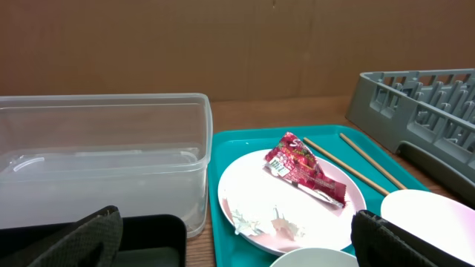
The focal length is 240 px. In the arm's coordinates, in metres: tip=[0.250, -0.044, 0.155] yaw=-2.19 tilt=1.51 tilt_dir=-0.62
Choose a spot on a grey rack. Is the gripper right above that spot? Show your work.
Grey rack: at (411, 110)
Spot straight below the gripper: below the image
Error right in the image ≈ 0.296 m
Error up in the image ≈ 0.307 m
Image right, in the arm's axes = (cos(yaw), sin(yaw)) = (cos(-2.19), sin(-2.19)) = (-0.580, -0.814)
Image up, in the arm's axes = (-sin(yaw), cos(yaw)) = (0.814, -0.580)
Move = error right * image right + error up * image up = 0.296 * (-0.580, -0.814) + 0.307 * (0.814, -0.580) = (0.078, -0.419) m
Target = tip + move = (0.250, -0.044) + (0.078, -0.419) = (0.328, -0.463) m
Distance to move = sqrt(0.078^2 + (-0.419)^2) = 0.426 m
Lined up (within 0.02 m)? 0.426 >= 0.02, so no
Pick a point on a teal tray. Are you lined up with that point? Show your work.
Teal tray: at (234, 143)
Spot straight below the gripper: below the image
Error right in the image ≈ 0.000 m
Error up in the image ≈ 0.308 m
Image right, in the arm's axes = (cos(yaw), sin(yaw)) = (cos(-2.19), sin(-2.19)) = (-0.580, -0.814)
Image up, in the arm's axes = (-sin(yaw), cos(yaw)) = (0.814, -0.580)
Move = error right * image right + error up * image up = 0.000 * (-0.580, -0.814) + 0.308 * (0.814, -0.580) = (0.251, -0.179) m
Target = tip + move = (0.250, -0.044) + (0.251, -0.179) = (0.501, -0.223) m
Distance to move = sqrt(0.251^2 + (-0.179)^2) = 0.308 m
Lined up (within 0.02 m)? 0.308 >= 0.02, so no
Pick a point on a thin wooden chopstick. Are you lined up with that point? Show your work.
Thin wooden chopstick: at (369, 182)
Spot straight below the gripper: below the image
Error right in the image ≈ 0.202 m
Error up in the image ≈ 0.207 m
Image right, in the arm's axes = (cos(yaw), sin(yaw)) = (cos(-2.19), sin(-2.19)) = (-0.580, -0.814)
Image up, in the arm's axes = (-sin(yaw), cos(yaw)) = (0.814, -0.580)
Move = error right * image right + error up * image up = 0.202 * (-0.580, -0.814) + 0.207 * (0.814, -0.580) = (0.051, -0.284) m
Target = tip + move = (0.250, -0.044) + (0.051, -0.284) = (0.301, -0.328) m
Distance to move = sqrt(0.051^2 + (-0.284)^2) = 0.289 m
Lined up (within 0.02 m)? 0.289 >= 0.02, so no
